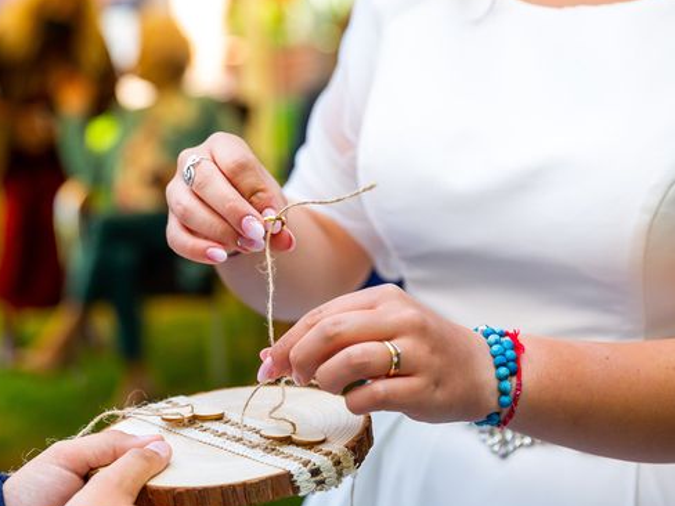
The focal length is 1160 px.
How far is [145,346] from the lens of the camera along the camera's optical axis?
19.7 ft

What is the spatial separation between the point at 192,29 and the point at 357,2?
8.92 metres

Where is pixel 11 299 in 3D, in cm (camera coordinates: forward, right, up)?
(642, -181, -26)

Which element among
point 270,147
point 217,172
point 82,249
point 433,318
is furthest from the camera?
point 270,147

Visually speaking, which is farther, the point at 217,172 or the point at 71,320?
the point at 71,320

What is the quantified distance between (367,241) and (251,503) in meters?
0.60

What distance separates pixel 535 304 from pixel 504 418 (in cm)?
27

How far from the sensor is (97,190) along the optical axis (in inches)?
241

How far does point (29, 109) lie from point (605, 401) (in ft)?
17.5

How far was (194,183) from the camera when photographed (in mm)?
1335

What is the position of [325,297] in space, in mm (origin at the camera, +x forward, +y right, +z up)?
(1633, -17, -63)

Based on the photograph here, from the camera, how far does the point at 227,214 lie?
1.30 metres

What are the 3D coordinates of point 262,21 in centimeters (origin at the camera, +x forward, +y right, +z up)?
(844, -54, 167)

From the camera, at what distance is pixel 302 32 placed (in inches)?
483

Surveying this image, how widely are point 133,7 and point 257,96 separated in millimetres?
6646

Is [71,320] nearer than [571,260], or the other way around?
[571,260]

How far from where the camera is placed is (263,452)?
1204 millimetres

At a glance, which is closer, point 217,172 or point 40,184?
point 217,172

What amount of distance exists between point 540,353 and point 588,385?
0.20 feet

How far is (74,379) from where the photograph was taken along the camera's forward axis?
6.25 m

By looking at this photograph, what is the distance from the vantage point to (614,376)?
46.7 inches

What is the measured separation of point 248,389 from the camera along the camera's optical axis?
4.74 ft

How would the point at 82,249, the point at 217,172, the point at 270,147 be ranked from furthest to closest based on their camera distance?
1. the point at 270,147
2. the point at 82,249
3. the point at 217,172
